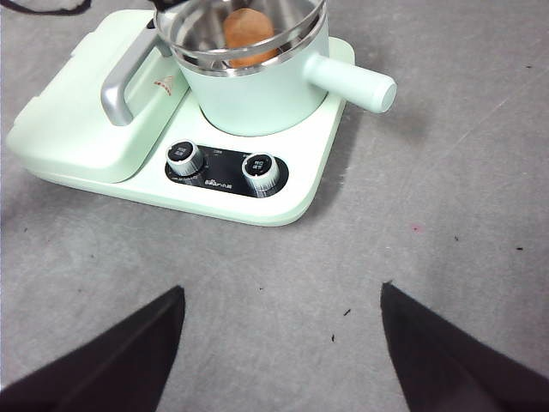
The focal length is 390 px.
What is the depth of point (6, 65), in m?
0.679
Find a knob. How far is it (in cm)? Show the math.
Position in the image: (260, 167)
Edge pixels: (242, 172), (279, 172)
Apparent span = 279 - 242 = 37 px
True span ~ 3.5 cm
Depth = focal length * true span / apparent span = 390 * 3.5 / 37 = 36.9 cm
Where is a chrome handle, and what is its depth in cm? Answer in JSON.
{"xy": [113, 102], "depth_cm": 38.5}
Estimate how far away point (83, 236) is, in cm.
44.8
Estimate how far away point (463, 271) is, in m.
0.349
